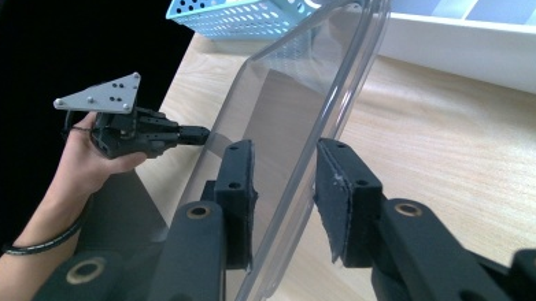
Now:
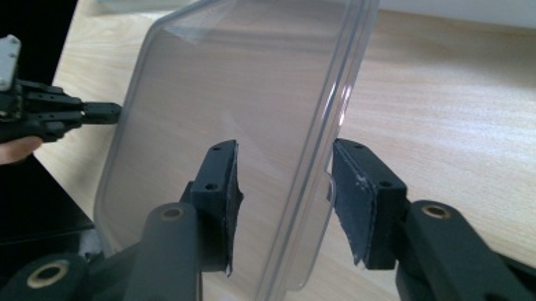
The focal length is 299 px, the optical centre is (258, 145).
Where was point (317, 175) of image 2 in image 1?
hidden
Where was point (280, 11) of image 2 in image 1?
[412, 77]
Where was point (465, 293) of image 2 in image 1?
on the gripper
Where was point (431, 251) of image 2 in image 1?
on the gripper
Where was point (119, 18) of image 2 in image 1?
[230, 58]
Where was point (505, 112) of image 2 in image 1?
out of view
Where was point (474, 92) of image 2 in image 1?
out of view
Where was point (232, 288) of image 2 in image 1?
out of view
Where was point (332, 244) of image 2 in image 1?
out of view
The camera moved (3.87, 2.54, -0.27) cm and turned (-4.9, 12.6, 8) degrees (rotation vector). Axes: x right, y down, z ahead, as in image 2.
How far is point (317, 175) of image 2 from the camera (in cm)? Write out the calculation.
In image 1: hidden, so can't triangulate
Depth ≈ 19.8 cm
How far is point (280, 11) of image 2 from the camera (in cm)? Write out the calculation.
In image 1: (412, 77)
Lens distortion: small
With the camera's turn undone = (412, 77) rotated by (4.9, -12.6, -8) degrees = (327, 41)
Disparity in x = 327 − 280 = 47 px
Pixels from centre = 327 − 258 = 69 px
Depth = (focal length × move right − pixels from centre × move ahead) / disparity = (299 × 3.87 − 69 × (-0.27)) / 47 = (1157.13 − (-18.63)) / 47 = 1175.76 / 47 = 25.0 cm
